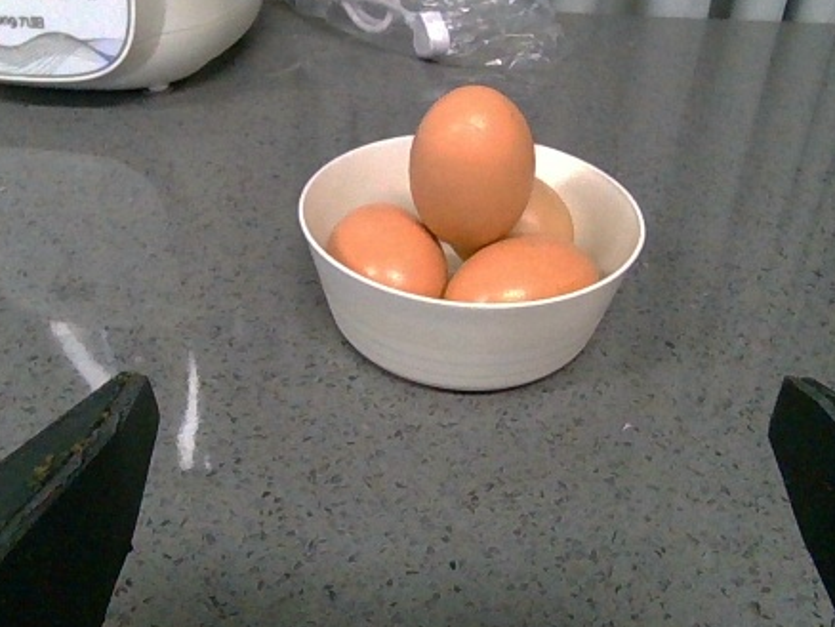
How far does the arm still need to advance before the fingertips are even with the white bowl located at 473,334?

10.3 centimeters.

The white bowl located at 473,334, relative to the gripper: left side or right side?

Right.

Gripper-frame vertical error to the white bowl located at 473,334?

7.0 centimeters down.

